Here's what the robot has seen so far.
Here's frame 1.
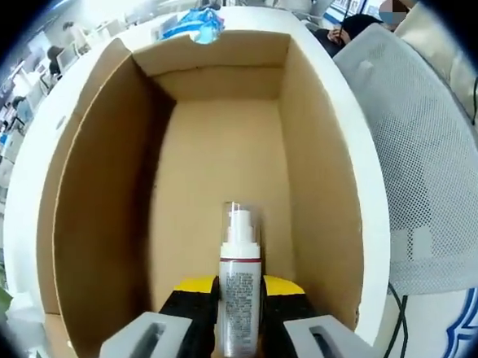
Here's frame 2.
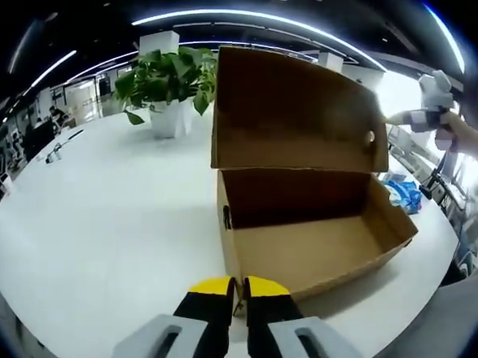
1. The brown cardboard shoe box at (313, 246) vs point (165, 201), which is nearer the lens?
the brown cardboard shoe box at (313, 246)
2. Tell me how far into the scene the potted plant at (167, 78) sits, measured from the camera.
approximately 34.9 centimetres
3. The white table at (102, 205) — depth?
approximately 25.9 centimetres
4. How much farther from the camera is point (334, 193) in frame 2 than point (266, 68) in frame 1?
11.4 centimetres
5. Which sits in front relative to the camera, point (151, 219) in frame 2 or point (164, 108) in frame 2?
point (151, 219) in frame 2
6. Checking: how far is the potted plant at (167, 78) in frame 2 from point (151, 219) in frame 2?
approximately 33.6 centimetres
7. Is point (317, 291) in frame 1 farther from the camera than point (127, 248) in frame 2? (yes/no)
no
